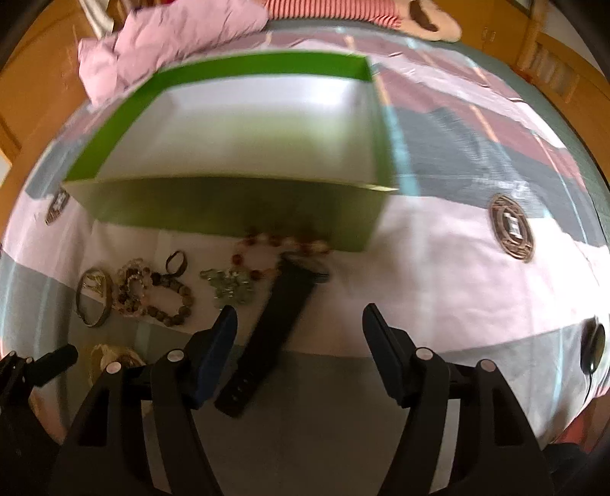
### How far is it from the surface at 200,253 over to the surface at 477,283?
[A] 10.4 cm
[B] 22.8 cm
B

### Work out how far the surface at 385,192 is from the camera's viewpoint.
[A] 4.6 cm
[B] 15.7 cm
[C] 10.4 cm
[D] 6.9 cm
C

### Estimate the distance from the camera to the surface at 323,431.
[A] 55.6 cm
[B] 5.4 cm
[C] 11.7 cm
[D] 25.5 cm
C

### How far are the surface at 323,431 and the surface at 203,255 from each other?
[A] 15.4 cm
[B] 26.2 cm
A

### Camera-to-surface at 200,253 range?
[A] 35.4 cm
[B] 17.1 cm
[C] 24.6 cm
B

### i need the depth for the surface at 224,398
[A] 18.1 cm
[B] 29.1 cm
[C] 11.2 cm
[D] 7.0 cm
C

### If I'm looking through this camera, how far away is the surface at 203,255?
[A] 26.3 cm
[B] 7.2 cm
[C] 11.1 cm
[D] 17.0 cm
D

